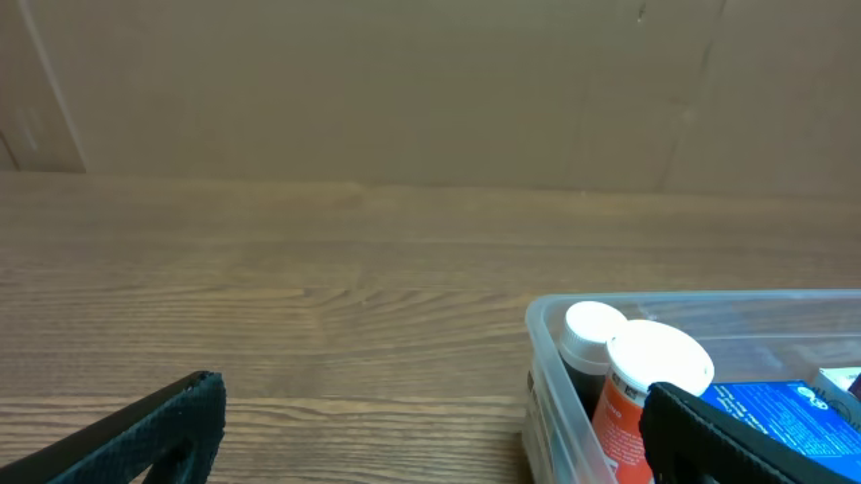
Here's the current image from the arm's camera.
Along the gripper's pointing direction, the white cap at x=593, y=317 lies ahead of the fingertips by 97 millimeters.
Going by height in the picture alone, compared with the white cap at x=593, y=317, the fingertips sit lower.
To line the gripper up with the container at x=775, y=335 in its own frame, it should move 219 millimeters right and 102 millimeters down.
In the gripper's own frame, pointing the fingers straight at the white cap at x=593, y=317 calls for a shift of 76 millimeters right and 49 millimeters down.
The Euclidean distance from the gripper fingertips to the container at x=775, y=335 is 285 millimeters.
